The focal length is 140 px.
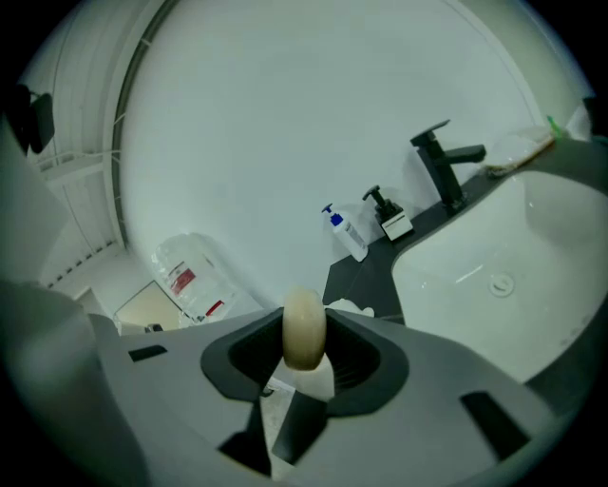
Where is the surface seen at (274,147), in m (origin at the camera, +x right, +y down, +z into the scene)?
(-0.092, -0.277, 0.383)

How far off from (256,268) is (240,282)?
0.635ft

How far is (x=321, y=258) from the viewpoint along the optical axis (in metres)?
0.504

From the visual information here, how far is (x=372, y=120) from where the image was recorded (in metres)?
0.281

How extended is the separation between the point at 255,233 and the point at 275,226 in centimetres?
10.3

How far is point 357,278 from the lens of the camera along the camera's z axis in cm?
33.4

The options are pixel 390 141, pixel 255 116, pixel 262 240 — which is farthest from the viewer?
pixel 262 240

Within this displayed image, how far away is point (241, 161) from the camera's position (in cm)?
42.8

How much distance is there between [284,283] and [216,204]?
45.4 centimetres

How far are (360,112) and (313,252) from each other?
0.446m

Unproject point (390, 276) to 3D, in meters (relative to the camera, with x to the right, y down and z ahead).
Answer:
(0.175, 0.074, 0.261)

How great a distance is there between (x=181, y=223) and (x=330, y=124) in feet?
2.875

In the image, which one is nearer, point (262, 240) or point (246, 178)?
point (246, 178)

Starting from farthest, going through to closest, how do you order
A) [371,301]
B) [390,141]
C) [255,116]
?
[255,116] → [390,141] → [371,301]

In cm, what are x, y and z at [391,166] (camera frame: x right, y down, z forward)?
(22.9, -19.2, 31.8)

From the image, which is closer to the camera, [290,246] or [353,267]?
[353,267]

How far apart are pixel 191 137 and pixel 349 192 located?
0.674 meters

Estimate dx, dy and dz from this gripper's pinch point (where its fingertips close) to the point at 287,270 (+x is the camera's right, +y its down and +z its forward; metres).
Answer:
(-0.064, 0.073, 0.474)

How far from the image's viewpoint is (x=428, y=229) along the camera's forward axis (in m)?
0.274

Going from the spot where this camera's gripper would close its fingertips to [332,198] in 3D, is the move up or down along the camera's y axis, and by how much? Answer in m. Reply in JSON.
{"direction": "up", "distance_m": 0.175}

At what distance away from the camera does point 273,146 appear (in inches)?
15.01

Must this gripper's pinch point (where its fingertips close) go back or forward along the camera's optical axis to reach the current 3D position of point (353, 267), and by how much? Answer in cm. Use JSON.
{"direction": "forward", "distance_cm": 27.4}

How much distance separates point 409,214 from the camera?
1.148 ft

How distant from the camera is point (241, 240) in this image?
58.4 centimetres

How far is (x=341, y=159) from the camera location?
349 millimetres

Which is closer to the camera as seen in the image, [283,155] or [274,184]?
[283,155]

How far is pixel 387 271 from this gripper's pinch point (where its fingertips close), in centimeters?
25.3
